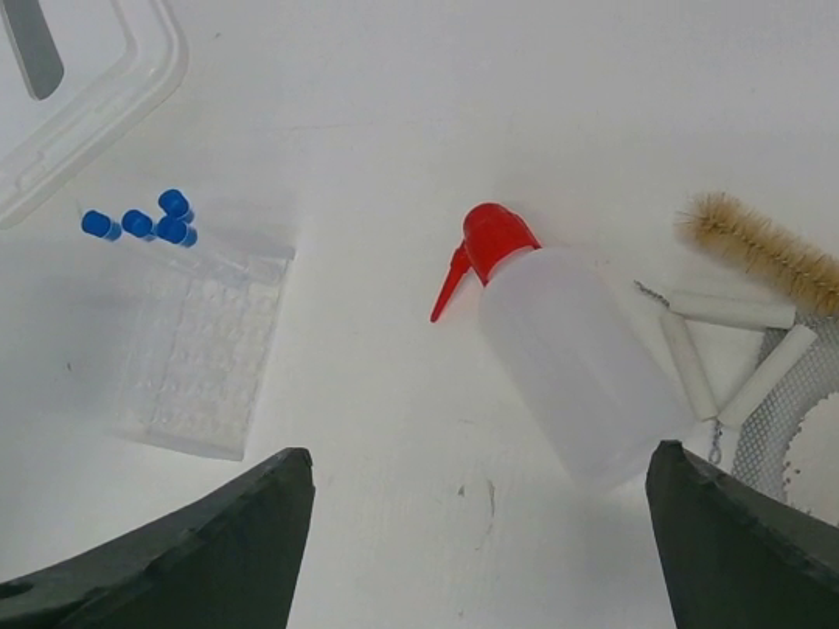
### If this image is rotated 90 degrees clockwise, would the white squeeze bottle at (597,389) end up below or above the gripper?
below

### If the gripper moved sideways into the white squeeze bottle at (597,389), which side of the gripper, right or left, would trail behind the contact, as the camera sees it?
left

